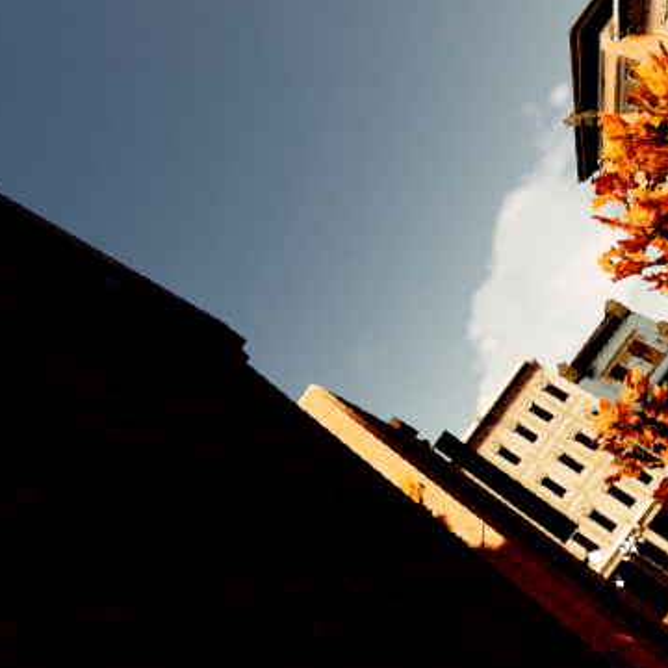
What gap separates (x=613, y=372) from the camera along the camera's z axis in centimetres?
3860

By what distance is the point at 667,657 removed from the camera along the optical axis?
1261 centimetres

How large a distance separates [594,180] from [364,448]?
9.53 meters

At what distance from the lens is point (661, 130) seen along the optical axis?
1680cm

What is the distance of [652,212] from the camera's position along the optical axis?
2593 cm

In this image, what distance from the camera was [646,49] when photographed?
23726 millimetres

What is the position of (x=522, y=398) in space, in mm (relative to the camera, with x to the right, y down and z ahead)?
(12404, 4117, 40269)

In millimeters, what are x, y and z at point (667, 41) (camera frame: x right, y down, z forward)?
(12327, -10734, 23332)

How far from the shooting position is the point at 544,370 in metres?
40.4

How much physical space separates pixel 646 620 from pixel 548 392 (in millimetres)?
23238

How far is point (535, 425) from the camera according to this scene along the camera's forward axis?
129 feet

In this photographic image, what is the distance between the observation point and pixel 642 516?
3583 centimetres

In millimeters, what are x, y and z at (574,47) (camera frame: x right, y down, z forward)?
(9893, -11636, 25328)

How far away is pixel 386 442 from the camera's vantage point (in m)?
15.9
